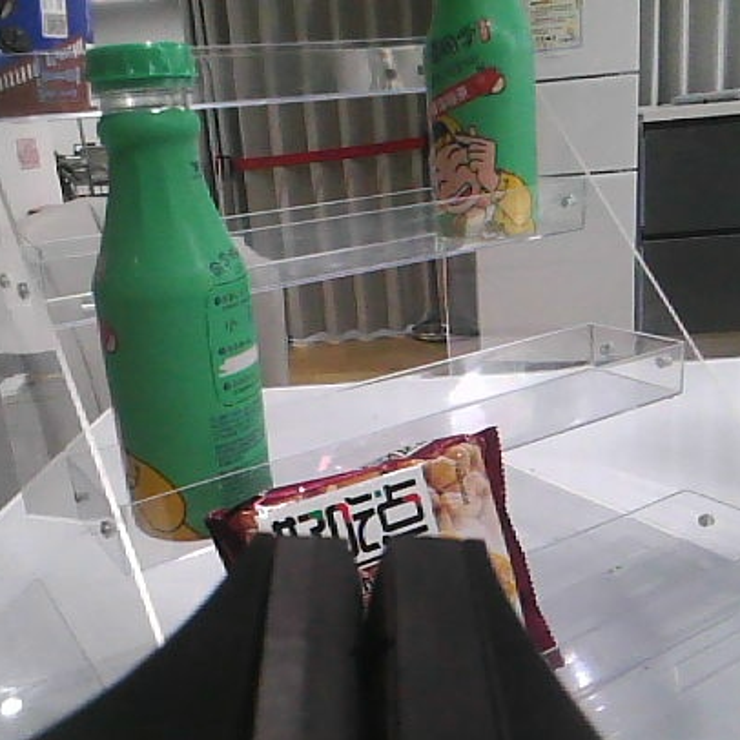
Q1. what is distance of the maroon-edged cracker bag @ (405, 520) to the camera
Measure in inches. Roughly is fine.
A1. I'd say 15 inches.

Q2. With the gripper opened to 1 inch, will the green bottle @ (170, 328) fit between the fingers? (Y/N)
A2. N

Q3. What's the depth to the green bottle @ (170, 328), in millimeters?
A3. It's roughly 364 millimeters from the lens.

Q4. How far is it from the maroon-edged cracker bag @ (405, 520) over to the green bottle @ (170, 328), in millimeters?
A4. roughly 128 millimeters

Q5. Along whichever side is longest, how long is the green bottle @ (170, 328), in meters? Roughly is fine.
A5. around 0.20 meters

